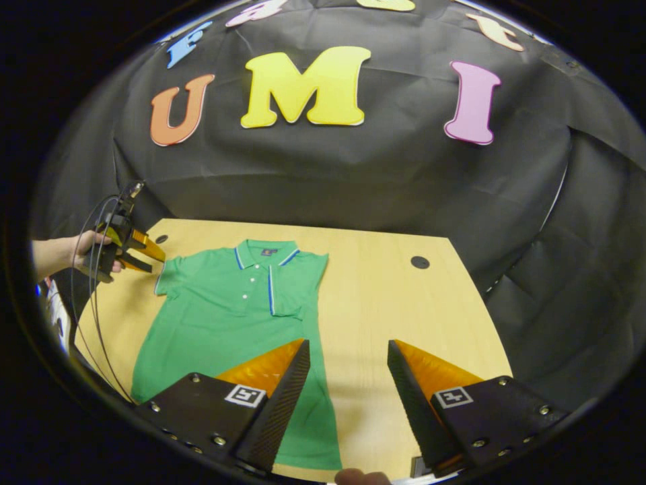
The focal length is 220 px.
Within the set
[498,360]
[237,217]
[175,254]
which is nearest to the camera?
[498,360]

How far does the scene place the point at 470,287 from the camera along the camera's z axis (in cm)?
44.1

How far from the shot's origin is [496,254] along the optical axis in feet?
2.04

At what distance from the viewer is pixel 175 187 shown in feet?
2.12

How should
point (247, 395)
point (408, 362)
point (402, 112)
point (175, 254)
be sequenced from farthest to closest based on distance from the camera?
point (175, 254)
point (402, 112)
point (408, 362)
point (247, 395)

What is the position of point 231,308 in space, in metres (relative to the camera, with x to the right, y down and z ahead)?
(-0.196, 0.155, 0.411)

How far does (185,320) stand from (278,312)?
216 mm

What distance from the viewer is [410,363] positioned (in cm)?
10.0

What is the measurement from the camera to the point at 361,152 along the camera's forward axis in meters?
0.53

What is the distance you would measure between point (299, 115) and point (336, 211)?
0.35 m

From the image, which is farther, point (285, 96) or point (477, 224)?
point (477, 224)

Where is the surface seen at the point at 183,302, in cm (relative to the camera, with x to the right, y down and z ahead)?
(-32.7, 15.1, 40.8)

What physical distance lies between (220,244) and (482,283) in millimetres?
1011

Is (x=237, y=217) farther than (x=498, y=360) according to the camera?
Yes

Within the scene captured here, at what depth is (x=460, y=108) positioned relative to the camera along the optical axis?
1.257 feet

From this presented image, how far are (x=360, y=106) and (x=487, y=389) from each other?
0.62 m

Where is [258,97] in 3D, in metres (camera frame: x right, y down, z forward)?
(-0.204, -0.469, 0.472)

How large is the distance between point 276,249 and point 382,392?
0.47 meters

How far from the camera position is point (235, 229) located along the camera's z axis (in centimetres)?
69.7

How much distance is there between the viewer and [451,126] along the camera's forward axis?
0.43m

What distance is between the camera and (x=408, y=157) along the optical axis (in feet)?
1.68

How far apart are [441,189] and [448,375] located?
61.3cm
